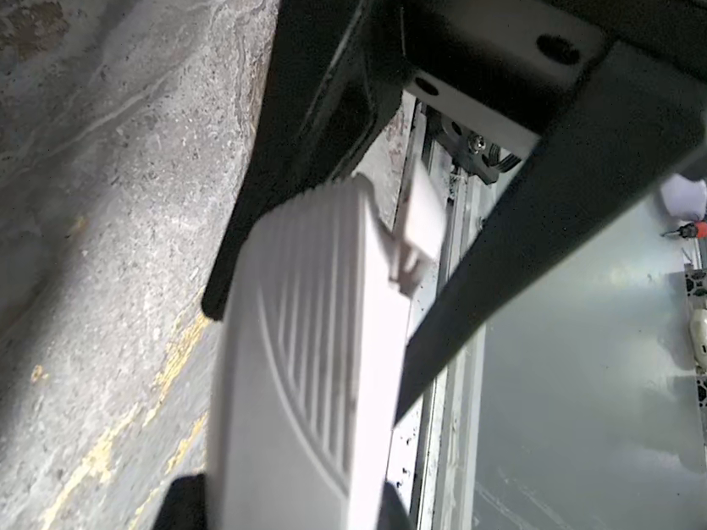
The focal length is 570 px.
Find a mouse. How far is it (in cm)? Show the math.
Position in the image: (301, 409)
Opposite edges: (206, 441), (384, 468)
Size in pixels = sqrt((384 - 206)^2 + (468 - 441)^2) = 180 px
True size: about 2.4 cm
Depth = focal length * true size / size in pixels = 570 * 2.4 / 180 = 7.6 cm
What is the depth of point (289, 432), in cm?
7.4
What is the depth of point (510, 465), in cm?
33.1
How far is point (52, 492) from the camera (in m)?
0.165
